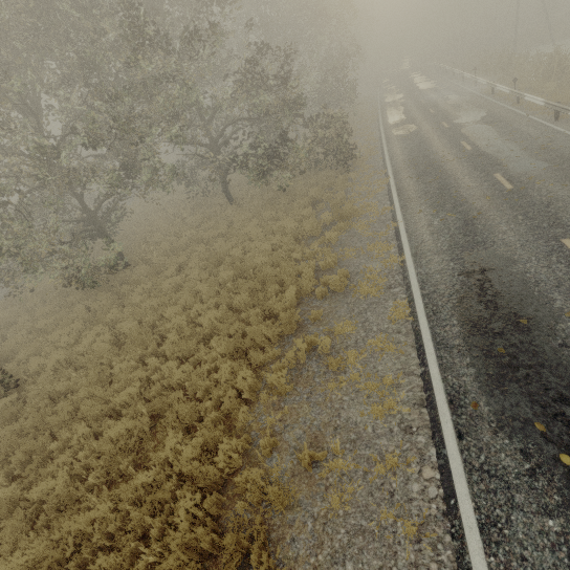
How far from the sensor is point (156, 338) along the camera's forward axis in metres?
10.8

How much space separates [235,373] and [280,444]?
7.20 feet

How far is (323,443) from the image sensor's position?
6.09 metres

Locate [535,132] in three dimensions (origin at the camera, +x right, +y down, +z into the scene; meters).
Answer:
(11.14, -6.77, 13.92)

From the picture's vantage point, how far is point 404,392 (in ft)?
20.7

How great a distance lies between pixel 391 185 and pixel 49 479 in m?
14.4

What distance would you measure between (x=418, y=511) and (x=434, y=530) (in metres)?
0.28

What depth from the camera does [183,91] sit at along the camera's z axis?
12631 mm

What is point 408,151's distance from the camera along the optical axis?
17348 mm

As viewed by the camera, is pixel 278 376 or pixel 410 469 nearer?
pixel 410 469

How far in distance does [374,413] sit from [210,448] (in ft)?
10.8

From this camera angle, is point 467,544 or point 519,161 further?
point 519,161

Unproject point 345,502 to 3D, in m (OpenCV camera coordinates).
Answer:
(0.92, 3.27, 5.22)

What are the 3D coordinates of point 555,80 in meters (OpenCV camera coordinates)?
(16.77, -12.69, 19.17)

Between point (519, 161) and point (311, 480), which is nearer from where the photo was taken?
point (311, 480)

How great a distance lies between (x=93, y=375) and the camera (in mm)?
9417

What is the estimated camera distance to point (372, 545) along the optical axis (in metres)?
4.69

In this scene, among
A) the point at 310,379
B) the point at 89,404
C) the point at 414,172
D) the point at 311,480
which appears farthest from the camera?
the point at 414,172

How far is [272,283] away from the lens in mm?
10847

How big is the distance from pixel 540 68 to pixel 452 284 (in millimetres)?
22639

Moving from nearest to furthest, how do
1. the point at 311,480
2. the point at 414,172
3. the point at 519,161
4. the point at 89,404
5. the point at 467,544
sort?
the point at 467,544, the point at 311,480, the point at 89,404, the point at 519,161, the point at 414,172
